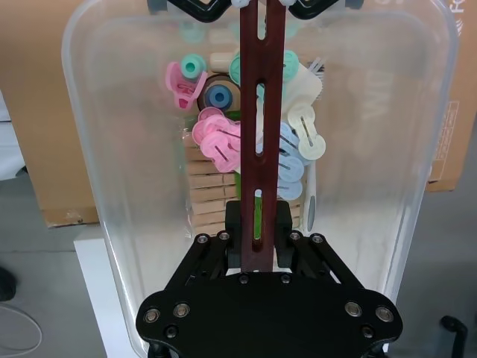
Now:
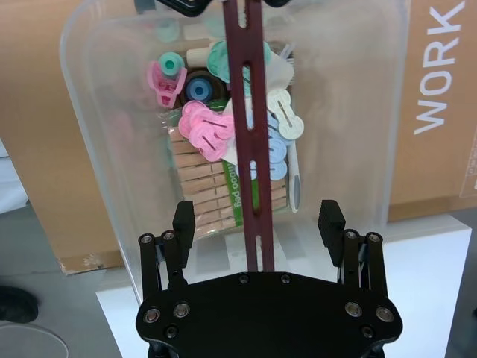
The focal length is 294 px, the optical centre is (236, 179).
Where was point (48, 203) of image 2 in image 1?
[38, 156]
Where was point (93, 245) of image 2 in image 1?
[75, 200]
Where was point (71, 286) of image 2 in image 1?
[51, 267]
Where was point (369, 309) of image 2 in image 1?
on the gripper
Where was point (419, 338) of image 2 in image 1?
hidden
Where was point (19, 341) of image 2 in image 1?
out of view
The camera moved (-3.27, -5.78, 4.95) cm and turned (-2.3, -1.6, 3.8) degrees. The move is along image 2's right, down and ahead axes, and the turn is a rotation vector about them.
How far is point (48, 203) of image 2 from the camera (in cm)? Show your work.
Same point in image 1: (38, 156)
Lens distortion: small
Without the rotation = (38, 156) rotated by (2.3, 1.6, -3.8) degrees = (48, 157)
Shift in y = 157 − 203 = -46 px
Pixels from centre = 157 − 179 = -22 px
Depth = (focal length × move down − pixels from centre × move ahead) ÷ shift = (294 × (-5.78) − (-22) × 4.95) ÷ (-46) = (-1699.32 − (-108.9)) ÷ (-46) = -1590.42 ÷ (-46) = 34.6 cm
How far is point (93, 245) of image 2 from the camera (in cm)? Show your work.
Same point in image 1: (75, 200)
Lens distortion: small
Without the rotation = (75, 200) rotated by (2.3, 1.6, -3.8) degrees = (87, 198)
Shift in y = 198 − 245 = -47 px
Pixels from centre = 198 − 179 = 19 px
Depth = (focal length × move down − pixels from centre × move ahead) ÷ shift = (294 × (-5.78) − 19 × 4.95) ÷ (-47) = (-1699.32 − 94.05) ÷ (-47) = -1793.37 ÷ (-47) = 38.2 cm
